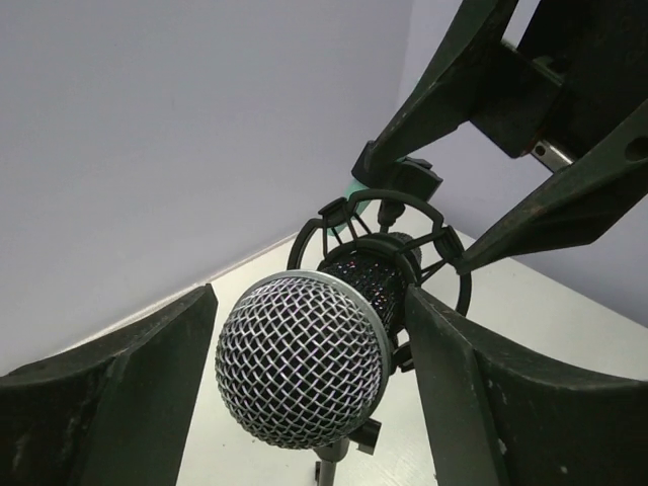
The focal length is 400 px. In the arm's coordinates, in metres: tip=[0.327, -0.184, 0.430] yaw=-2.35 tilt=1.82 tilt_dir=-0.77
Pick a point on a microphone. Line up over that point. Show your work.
Microphone: at (298, 400)
Spot straight below the gripper: (309, 297)
Error right in the picture ≈ -0.002 m
Error up in the picture ≈ -0.038 m
Picture right, in the arm's axes = (cos(yaw), sin(yaw)) = (cos(-2.35), sin(-2.35)) = (-0.703, -0.711)
Picture up, in the arm's axes = (-sin(yaw), cos(yaw)) = (0.711, -0.703)
Move = error right × picture right + error up × picture up = -0.002 × (-0.703, -0.711) + (-0.038) × (0.711, -0.703) = (-0.026, 0.028) m
Goal = tip + move = (0.327, -0.184) + (-0.026, 0.028) = (0.301, -0.156) m
Length of the move = √((-0.026)² + 0.028²) = 0.038 m
Lined up already (within 0.02 m)? 0.038 ≥ 0.02, so no
